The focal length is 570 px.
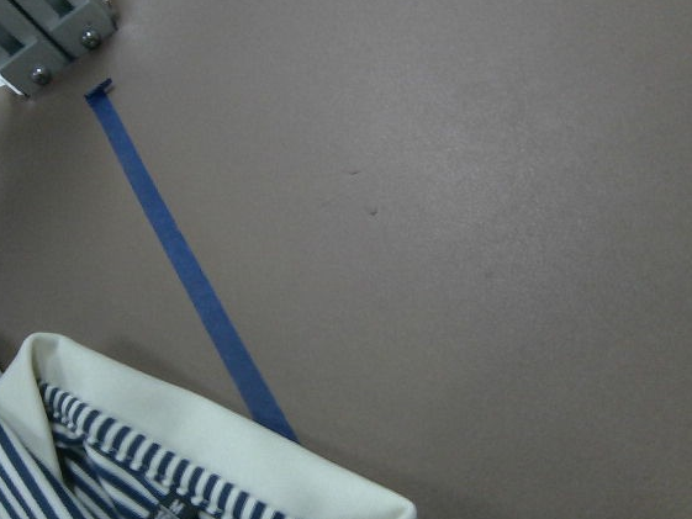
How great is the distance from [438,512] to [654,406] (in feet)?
0.232

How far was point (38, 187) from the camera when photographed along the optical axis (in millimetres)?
285

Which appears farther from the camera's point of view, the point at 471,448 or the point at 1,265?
the point at 1,265

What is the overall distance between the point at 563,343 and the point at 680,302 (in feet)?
0.121

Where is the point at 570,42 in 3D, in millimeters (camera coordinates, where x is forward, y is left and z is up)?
(227, -89, 86)

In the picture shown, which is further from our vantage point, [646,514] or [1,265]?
[1,265]

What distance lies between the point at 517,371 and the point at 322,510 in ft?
0.244

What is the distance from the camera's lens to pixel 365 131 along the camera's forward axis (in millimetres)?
239

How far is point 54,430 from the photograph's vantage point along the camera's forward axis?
209 millimetres

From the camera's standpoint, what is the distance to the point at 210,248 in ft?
0.781

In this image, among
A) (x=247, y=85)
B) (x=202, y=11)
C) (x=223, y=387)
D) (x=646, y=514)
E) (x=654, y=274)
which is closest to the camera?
(x=646, y=514)

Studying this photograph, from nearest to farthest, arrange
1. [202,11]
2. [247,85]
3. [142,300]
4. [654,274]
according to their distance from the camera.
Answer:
1. [654,274]
2. [142,300]
3. [247,85]
4. [202,11]

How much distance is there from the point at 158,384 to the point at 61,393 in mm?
40

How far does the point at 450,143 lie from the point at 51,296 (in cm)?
18.6

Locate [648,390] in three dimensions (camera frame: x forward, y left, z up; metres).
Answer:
(0.169, -0.089, -0.039)

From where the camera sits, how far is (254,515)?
7.02 inches

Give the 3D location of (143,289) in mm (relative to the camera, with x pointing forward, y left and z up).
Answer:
(240, 85, -12)

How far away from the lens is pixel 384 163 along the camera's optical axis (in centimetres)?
23.0

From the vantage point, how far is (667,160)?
0.642 ft

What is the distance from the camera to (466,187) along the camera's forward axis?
0.703 feet

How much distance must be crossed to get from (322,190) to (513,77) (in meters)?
0.089

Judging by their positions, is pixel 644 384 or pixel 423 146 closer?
pixel 644 384

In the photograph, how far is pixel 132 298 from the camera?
0.785ft
